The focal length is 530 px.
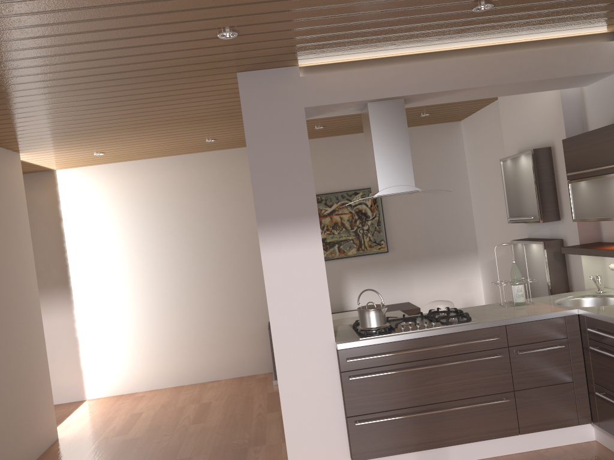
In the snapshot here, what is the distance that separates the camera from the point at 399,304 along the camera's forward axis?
6310 mm

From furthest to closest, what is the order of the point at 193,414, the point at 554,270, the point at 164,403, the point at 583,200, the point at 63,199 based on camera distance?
the point at 63,199, the point at 164,403, the point at 193,414, the point at 554,270, the point at 583,200

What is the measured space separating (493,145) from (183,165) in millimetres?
3504

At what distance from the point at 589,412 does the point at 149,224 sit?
4791 mm

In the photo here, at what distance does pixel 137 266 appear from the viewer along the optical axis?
6234 millimetres

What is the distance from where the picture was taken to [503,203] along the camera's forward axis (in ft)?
18.4

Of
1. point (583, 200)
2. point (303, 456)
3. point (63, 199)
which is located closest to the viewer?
point (303, 456)

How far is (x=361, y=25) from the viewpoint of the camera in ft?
9.36

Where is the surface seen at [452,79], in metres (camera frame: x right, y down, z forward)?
(0.95, -0.98, 3.48)

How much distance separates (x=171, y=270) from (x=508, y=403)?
410 centimetres

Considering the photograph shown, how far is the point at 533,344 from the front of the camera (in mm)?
3436

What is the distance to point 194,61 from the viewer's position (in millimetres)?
3073

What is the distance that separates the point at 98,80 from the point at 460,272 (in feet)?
15.6

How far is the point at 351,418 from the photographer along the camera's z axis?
132 inches

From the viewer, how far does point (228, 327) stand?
630 centimetres

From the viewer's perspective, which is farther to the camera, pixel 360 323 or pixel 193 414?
pixel 193 414

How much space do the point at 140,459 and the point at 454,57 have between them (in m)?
3.83

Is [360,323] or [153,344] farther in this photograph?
[153,344]

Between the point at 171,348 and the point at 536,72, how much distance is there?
4.82 meters

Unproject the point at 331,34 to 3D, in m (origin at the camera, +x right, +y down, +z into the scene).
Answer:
(0.13, -1.08, 2.93)

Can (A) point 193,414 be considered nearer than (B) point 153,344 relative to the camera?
Yes

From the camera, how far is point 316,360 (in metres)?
3.42

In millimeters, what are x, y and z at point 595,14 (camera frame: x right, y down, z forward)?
(1729, -1291, 3184)
